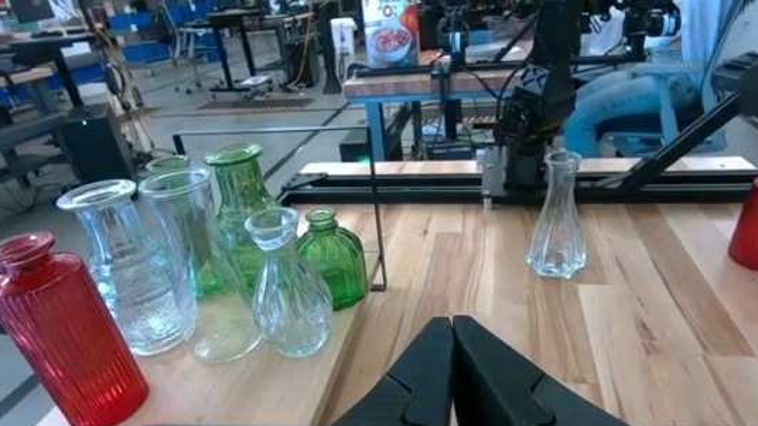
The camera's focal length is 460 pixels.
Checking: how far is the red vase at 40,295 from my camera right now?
0.265 metres
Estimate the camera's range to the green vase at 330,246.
0.404 metres
